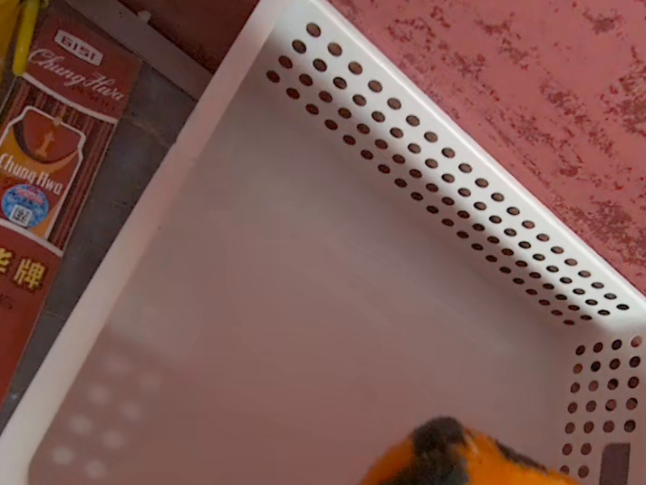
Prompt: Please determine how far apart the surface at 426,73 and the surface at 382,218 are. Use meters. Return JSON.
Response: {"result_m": 0.104}

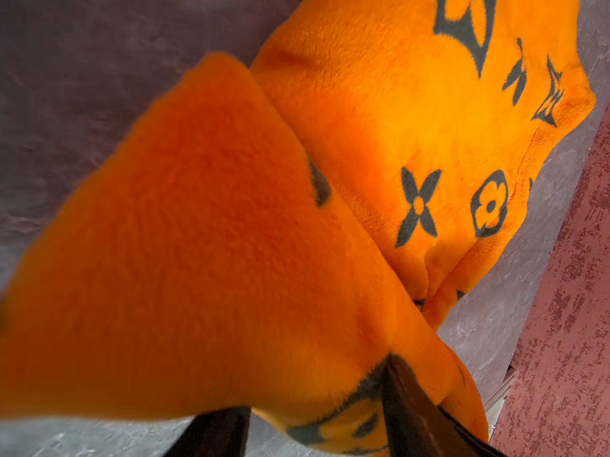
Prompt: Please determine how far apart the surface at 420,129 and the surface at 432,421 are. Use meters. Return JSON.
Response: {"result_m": 0.106}

